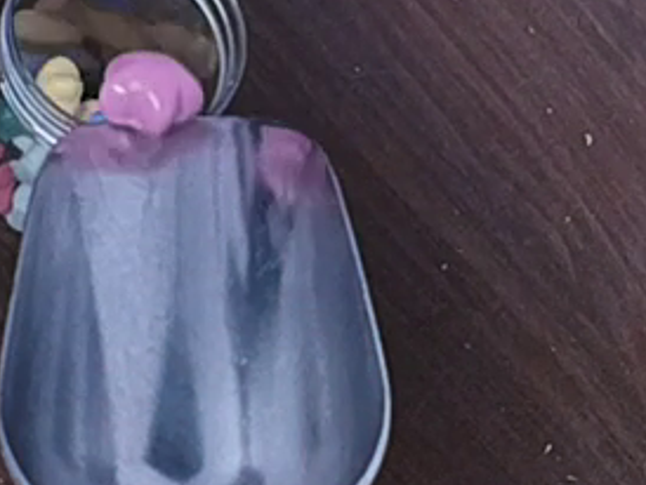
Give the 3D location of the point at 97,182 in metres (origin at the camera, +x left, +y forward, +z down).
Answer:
(0.041, 0.143, -0.011)

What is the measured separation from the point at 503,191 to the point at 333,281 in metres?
0.272

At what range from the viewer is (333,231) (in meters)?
0.148

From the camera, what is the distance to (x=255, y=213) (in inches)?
5.76

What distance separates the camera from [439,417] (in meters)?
0.350

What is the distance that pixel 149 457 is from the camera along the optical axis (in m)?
0.112

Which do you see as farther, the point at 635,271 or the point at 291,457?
the point at 635,271

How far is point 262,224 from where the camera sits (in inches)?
5.72

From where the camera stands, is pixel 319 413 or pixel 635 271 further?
pixel 635 271

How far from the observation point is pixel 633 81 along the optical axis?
1.551 ft

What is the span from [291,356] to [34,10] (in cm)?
11.8

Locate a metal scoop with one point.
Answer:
(194,342)

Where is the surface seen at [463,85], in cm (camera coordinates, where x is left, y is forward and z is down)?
(-7.2, 39.8, -7.8)

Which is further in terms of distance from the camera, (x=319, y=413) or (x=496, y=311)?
(x=496, y=311)

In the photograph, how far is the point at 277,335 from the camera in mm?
131

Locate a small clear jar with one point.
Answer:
(121, 31)

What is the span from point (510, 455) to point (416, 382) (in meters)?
0.065

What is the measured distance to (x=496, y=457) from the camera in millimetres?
361

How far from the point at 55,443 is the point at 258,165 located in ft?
0.223
